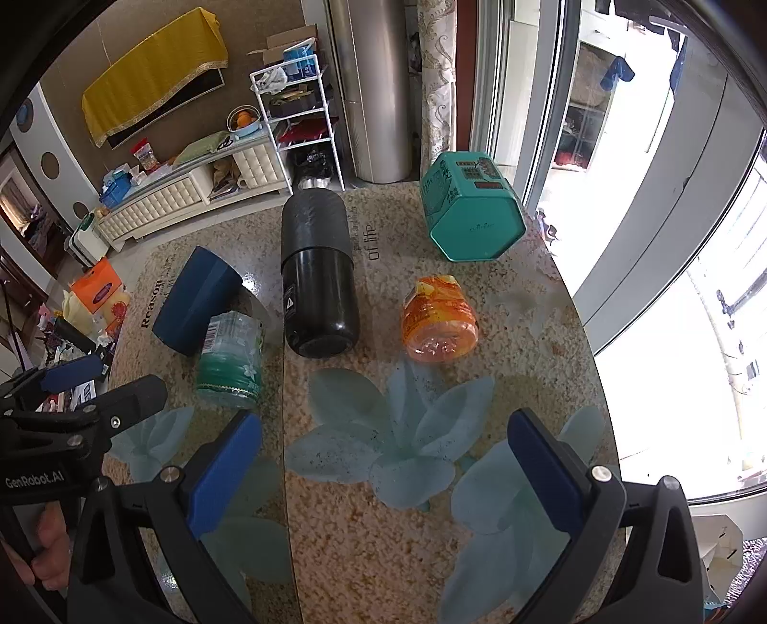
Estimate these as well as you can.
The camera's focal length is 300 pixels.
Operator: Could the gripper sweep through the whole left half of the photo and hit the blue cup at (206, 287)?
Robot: yes
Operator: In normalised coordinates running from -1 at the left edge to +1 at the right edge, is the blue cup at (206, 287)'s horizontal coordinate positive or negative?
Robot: negative
